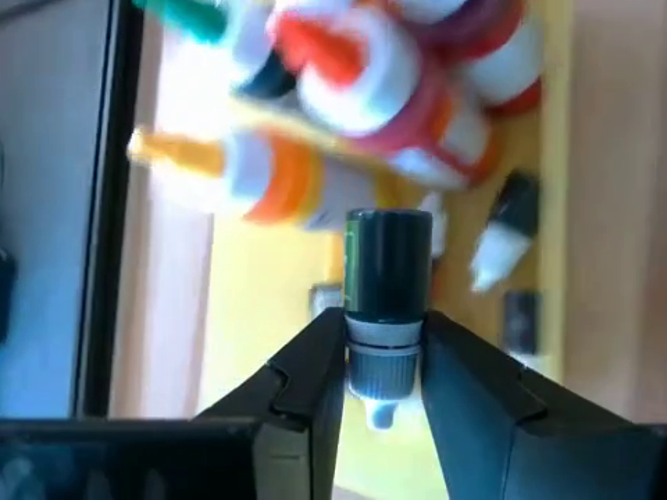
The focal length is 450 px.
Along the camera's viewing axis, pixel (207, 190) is 138 mm out.
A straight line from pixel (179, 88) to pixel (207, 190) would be 207 mm long.
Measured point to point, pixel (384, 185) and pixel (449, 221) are 33 mm apart.
